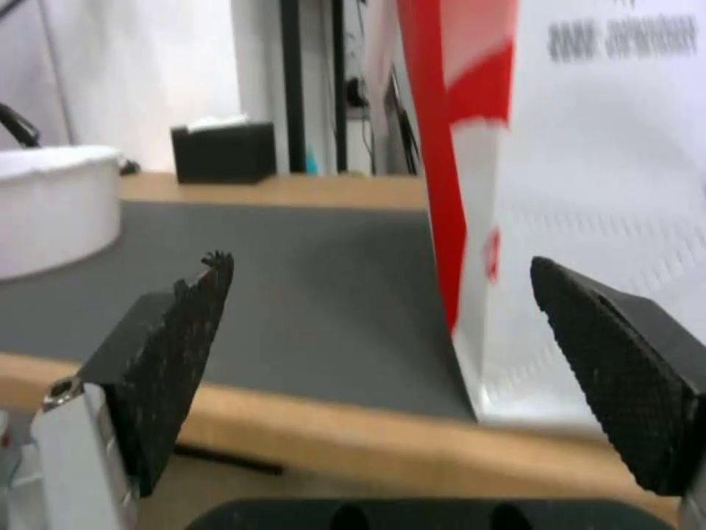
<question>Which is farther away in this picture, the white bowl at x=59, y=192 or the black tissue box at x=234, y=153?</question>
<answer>Looks like the black tissue box.</answer>
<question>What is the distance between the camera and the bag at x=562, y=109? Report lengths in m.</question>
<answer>0.189 m, roughly.</answer>
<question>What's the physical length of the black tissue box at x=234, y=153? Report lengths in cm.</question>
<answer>around 22.6 cm</answer>
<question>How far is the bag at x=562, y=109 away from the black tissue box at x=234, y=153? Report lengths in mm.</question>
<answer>About 715 mm apart.</answer>
